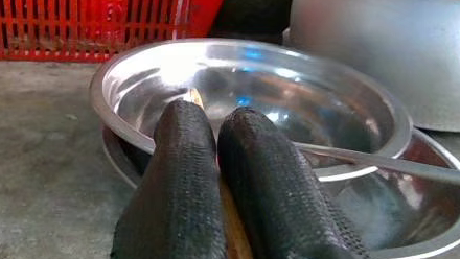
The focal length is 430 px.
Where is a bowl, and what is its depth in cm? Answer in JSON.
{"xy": [318, 99], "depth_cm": 25.1}
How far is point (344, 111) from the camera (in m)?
0.237
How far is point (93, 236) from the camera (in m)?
0.179
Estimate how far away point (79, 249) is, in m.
0.171
